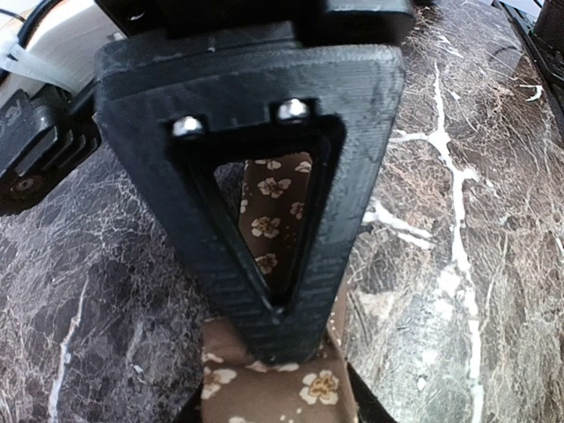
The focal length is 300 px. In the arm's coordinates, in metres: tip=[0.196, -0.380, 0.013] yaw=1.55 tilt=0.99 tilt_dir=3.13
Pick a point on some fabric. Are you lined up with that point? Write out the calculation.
Fabric: pixel (243, 391)
Where the gripper would land if it went straight down: (281, 372)
Gap right in the image ≈ -0.009 m
Gap up in the image ≈ -0.006 m
Image right, in the arm's axes = (cos(yaw), sin(yaw)) = (cos(1.55), sin(1.55)) = (0.021, 1.000)
Image up, in the arm's axes = (-sin(yaw), cos(yaw)) = (-1.000, 0.021)
Move = gap right × image right + gap up × image up = -0.009 × (0.021, 1.000) + (-0.006) × (-1.000, 0.021) = (0.006, -0.009) m
Goal = tip + move = (0.196, -0.380) + (0.006, -0.009) = (0.202, -0.389) m
Length of the move = √(0.006² + (-0.009)²) = 0.011 m
Lined up (within 0.02 m)? 0.011 < 0.02, so yes
